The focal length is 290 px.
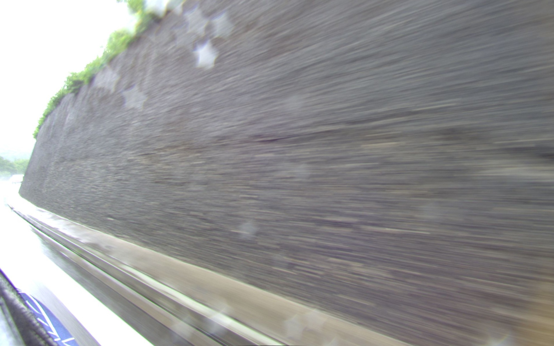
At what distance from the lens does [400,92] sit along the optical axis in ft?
8.95

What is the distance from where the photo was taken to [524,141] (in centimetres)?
211

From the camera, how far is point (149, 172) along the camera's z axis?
5989mm

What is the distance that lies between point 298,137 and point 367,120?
2.95ft

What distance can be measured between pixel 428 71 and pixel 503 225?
55.6 inches

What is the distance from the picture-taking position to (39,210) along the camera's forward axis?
12906mm

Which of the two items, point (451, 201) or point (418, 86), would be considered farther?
point (418, 86)

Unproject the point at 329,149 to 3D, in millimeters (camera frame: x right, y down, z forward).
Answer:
(645, -245, 3237)

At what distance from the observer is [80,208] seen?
8601mm

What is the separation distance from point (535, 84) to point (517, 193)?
0.80m

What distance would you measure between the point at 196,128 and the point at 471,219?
4.33 metres

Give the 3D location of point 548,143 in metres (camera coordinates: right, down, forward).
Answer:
(1.93, -0.20, 2.01)

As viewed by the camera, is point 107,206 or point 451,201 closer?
point 451,201

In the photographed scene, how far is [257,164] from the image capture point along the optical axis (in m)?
3.87

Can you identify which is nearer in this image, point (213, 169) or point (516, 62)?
point (516, 62)

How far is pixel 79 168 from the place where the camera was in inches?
399

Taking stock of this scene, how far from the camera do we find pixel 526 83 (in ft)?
7.08

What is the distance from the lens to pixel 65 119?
50.1ft

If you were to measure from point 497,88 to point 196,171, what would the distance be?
410 cm

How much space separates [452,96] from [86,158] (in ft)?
35.4

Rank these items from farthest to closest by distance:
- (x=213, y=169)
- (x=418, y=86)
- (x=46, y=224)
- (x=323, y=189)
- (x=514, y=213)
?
(x=46, y=224) > (x=213, y=169) > (x=323, y=189) > (x=418, y=86) > (x=514, y=213)

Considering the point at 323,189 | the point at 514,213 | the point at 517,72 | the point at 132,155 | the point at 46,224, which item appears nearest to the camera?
the point at 514,213

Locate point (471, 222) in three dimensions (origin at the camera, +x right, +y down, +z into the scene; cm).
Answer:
(151, 37, 219)
